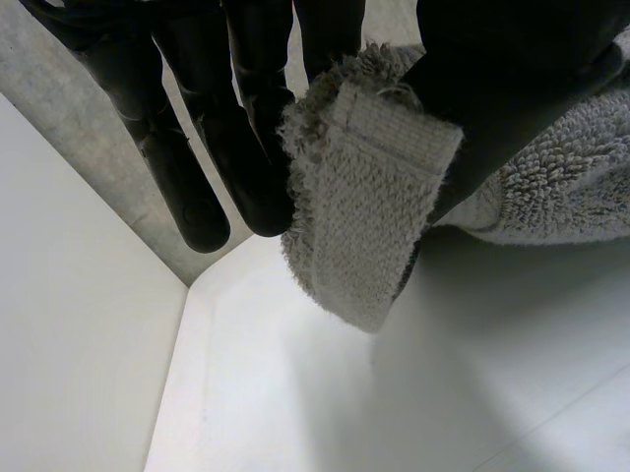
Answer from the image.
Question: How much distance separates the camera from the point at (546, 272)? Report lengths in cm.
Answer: It's roughly 23.0 centimeters from the lens.

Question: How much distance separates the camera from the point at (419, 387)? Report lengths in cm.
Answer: It's roughly 21.9 centimeters from the lens.

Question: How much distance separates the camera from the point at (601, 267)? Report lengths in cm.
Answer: It's roughly 21.0 centimeters from the lens.

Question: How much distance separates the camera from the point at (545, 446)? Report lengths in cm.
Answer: It's roughly 15.9 centimeters from the lens.

